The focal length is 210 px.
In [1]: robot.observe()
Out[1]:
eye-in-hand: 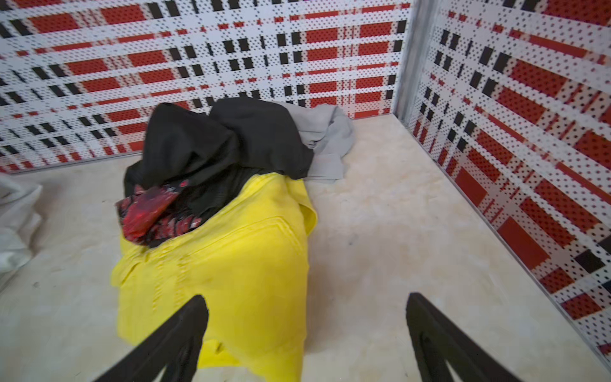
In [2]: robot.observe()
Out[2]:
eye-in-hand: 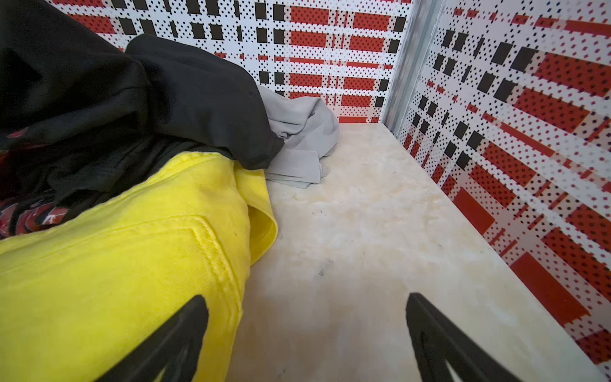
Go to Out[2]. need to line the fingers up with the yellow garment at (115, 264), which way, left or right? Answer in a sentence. Relative to my fingers, the yellow garment at (115, 264) is on my left.
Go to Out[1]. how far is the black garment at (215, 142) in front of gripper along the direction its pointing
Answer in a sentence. Depth-wise, along the approach, the black garment at (215, 142) lies in front of the fingers by 0.154 meters.
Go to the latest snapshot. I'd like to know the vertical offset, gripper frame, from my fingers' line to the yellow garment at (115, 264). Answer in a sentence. Viewed through the wrist-mounted camera, the yellow garment at (115, 264) is displaced vertically from the gripper's boresight by 0.007 meters up.
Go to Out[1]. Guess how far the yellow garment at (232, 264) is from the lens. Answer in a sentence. In camera coordinates, the yellow garment at (232, 264) has a depth of 0.208 meters.
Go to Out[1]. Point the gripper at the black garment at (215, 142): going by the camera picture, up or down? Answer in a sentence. In the camera picture, the jaws need to travel toward the black garment at (215, 142) by going up.
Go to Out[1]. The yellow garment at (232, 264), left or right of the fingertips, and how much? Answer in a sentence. The horizontal offset in the image from the tool tip to the yellow garment at (232, 264) is 0.073 meters to the left.
